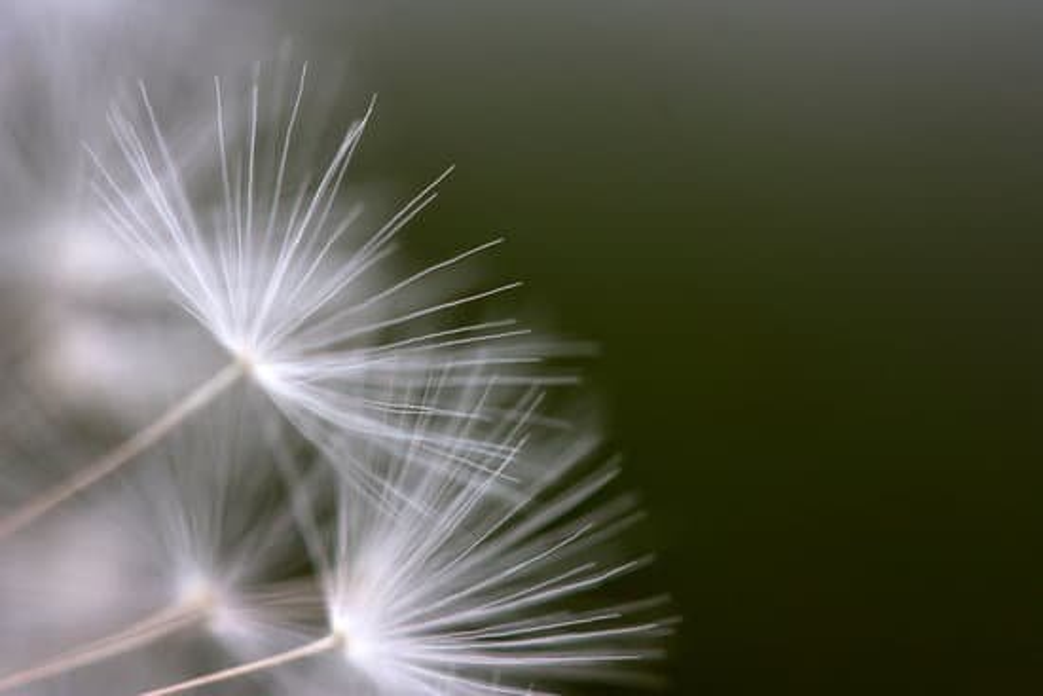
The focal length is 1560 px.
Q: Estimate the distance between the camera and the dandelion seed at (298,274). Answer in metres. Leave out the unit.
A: 0.030
